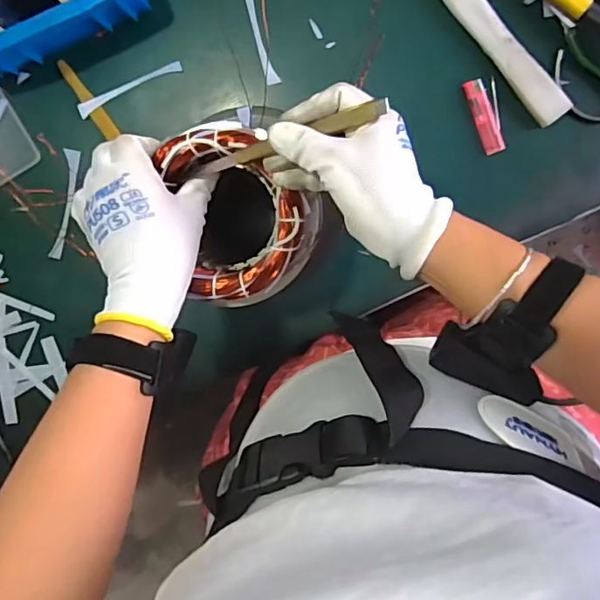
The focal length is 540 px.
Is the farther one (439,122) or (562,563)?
(439,122)

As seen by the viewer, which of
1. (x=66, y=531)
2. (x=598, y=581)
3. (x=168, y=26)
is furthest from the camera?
(x=168, y=26)

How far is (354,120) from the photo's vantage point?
13.78 inches

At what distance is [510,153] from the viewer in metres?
0.550

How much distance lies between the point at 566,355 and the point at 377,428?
0.114 m

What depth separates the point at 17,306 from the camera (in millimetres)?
624

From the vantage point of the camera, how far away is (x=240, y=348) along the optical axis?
616mm

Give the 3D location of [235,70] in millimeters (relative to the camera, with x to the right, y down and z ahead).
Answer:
(-69, -246, 560)

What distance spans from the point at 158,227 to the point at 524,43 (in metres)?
0.425

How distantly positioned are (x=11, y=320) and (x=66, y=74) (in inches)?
11.02

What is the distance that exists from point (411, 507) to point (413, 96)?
0.444 meters

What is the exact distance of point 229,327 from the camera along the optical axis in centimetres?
61.2

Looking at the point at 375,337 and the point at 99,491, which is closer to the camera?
the point at 99,491

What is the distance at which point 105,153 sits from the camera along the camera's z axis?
1.281 feet

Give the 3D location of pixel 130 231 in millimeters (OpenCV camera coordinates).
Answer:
(-117, -49, 377)

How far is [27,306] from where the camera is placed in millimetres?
625

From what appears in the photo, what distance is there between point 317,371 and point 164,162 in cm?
19.5

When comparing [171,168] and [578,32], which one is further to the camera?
[578,32]

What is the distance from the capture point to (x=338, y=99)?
34.7 cm

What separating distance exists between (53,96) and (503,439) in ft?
1.805

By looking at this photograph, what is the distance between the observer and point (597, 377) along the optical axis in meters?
0.303

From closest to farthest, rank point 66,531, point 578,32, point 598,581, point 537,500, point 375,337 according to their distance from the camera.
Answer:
point 598,581 → point 537,500 → point 66,531 → point 375,337 → point 578,32

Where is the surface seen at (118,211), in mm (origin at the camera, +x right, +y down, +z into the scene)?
(-126, -62, 375)
